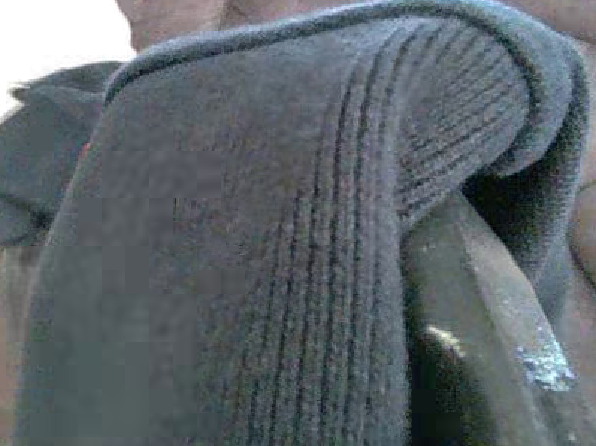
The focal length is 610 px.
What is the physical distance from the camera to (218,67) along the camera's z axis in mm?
75

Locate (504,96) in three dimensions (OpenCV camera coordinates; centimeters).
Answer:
(2.3, -1.4, 6.8)

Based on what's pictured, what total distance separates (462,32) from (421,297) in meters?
0.03

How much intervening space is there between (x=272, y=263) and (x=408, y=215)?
16mm

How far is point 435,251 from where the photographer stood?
6.7 cm

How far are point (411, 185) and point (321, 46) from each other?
0.02 meters

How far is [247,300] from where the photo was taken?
0.197 ft

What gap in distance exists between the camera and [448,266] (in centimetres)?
6.5

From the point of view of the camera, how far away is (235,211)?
0.06 m

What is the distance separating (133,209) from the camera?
7.0 centimetres

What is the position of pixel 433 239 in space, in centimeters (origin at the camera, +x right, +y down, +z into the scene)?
(1.5, 0.2, 6.8)

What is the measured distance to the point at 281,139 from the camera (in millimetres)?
63

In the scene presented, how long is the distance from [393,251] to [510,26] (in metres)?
0.03

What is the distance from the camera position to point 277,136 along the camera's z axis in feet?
0.21

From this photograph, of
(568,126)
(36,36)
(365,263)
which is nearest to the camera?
(365,263)

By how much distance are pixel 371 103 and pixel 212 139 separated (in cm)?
1.8

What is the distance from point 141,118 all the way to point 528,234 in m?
0.06

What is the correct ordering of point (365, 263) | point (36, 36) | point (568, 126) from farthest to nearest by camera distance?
1. point (36, 36)
2. point (568, 126)
3. point (365, 263)

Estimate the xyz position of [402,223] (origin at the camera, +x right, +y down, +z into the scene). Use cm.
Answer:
(1.1, 0.0, 6.6)

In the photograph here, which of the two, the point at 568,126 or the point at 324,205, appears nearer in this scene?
the point at 324,205

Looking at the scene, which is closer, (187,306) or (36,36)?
(187,306)

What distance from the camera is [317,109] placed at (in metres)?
0.06
